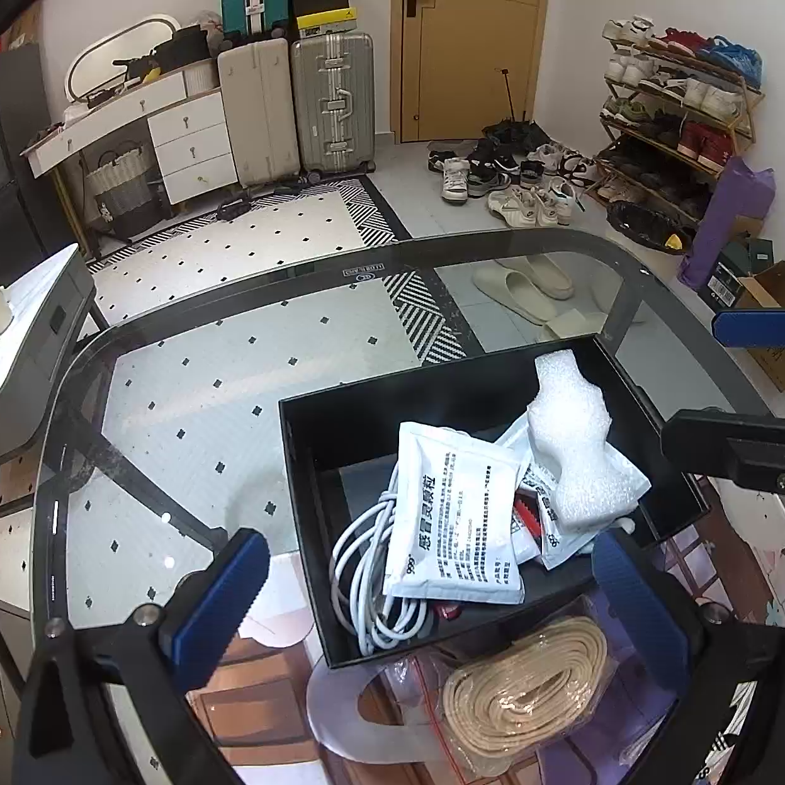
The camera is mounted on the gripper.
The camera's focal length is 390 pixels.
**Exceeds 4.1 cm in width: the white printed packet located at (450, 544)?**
yes

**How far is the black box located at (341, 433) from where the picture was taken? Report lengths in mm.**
~200 mm

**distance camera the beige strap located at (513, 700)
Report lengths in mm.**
~143 mm

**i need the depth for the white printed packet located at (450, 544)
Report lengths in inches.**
~6.6 in

